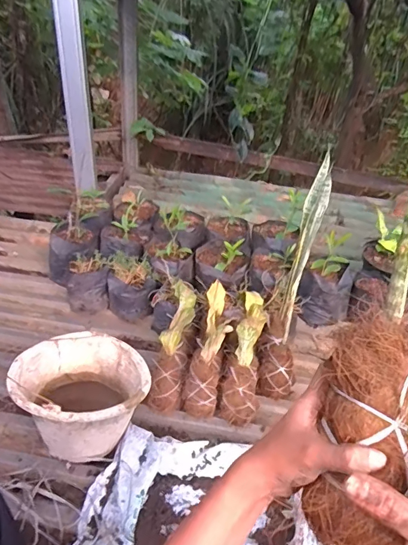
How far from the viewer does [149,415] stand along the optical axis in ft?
3.027

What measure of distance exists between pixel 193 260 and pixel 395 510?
965 millimetres

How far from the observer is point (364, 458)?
321mm

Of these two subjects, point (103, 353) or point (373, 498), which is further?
point (103, 353)

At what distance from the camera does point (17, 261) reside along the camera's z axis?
4.767 ft

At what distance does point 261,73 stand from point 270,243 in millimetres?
1780

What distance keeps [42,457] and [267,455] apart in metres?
0.627

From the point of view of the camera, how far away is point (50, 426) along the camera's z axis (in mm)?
763

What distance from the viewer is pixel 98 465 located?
0.818 meters

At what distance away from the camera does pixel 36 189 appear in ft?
5.787

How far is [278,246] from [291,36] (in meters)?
1.802

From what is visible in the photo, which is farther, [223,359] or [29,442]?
[223,359]

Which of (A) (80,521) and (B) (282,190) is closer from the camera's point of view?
(A) (80,521)

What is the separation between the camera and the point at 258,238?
128.9 centimetres

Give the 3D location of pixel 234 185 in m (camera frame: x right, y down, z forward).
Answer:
(0.132, -0.376, 1.899)

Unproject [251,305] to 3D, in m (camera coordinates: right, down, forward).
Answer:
(0.113, 0.078, 1.040)

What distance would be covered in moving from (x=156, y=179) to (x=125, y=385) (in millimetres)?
1182

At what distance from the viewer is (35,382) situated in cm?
85.4

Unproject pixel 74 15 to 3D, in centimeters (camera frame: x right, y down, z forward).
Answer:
(-35.5, -70.7, 121.9)

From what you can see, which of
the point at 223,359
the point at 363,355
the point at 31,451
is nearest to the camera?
the point at 363,355

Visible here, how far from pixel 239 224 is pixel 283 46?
5.494 feet

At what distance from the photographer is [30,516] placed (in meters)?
0.723

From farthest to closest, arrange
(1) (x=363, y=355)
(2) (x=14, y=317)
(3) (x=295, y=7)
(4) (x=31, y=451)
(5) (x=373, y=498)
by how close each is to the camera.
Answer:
1. (3) (x=295, y=7)
2. (2) (x=14, y=317)
3. (4) (x=31, y=451)
4. (1) (x=363, y=355)
5. (5) (x=373, y=498)
